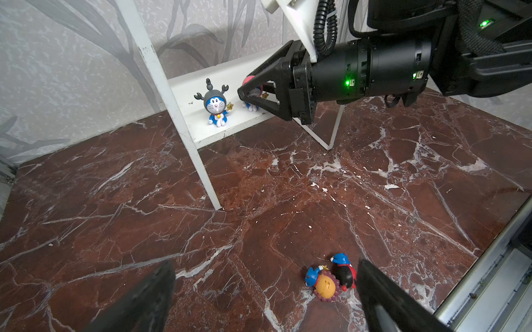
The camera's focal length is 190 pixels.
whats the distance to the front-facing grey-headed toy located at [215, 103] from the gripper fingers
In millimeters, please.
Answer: 201 mm.
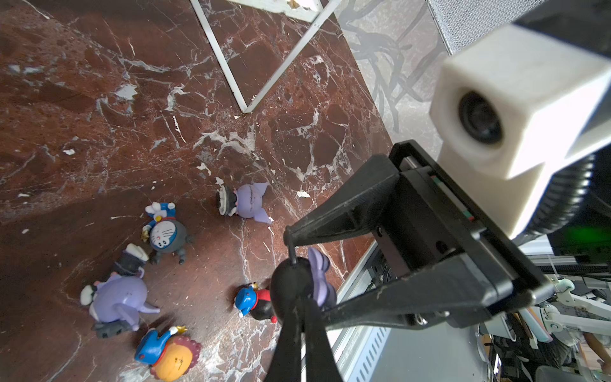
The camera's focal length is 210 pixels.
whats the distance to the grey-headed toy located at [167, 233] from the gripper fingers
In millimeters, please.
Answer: 156 mm.
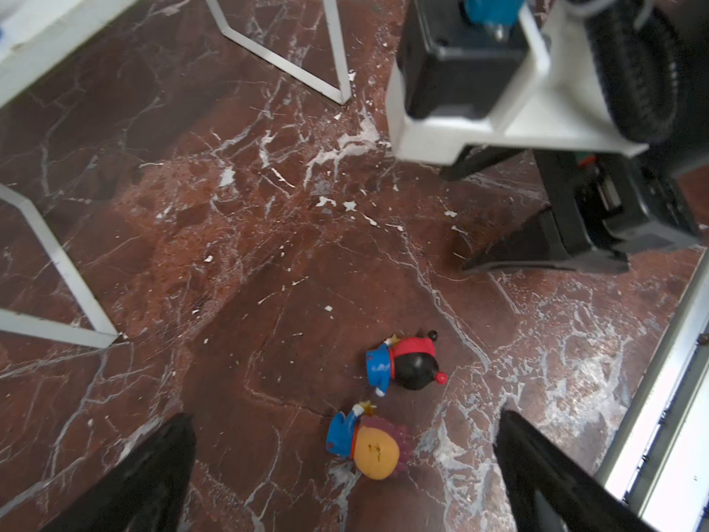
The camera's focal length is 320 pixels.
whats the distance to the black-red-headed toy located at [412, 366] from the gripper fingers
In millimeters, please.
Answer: 106 mm.
